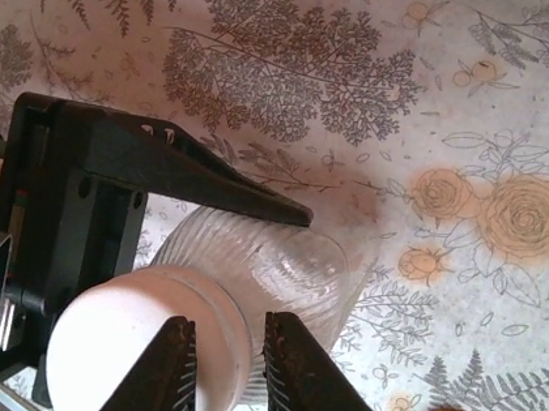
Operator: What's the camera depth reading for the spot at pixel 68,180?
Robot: Around 16.0 centimetres
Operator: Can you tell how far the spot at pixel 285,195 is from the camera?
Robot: Around 30.2 centimetres
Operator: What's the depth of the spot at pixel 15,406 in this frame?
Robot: Around 36.3 centimetres
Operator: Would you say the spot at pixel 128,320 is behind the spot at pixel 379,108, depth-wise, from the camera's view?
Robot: No
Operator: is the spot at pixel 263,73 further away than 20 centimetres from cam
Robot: Yes
